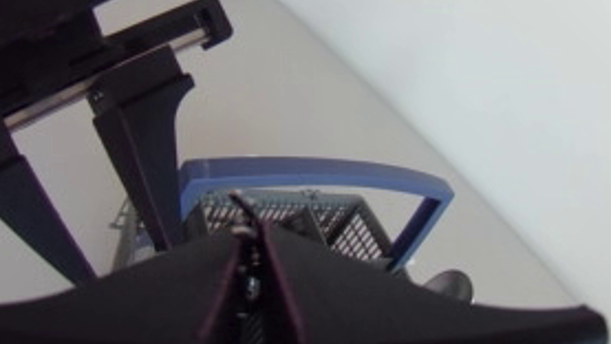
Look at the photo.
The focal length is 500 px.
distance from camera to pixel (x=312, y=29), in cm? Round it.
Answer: Roughly 105 cm.
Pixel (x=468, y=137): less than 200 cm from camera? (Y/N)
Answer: Y
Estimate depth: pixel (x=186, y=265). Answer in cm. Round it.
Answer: Around 8 cm.
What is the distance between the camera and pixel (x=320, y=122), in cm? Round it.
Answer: The depth is 78 cm.
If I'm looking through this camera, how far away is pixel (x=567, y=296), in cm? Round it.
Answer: It's about 72 cm away.
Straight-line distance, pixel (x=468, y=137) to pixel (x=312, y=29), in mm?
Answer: That's roughly 422 mm.
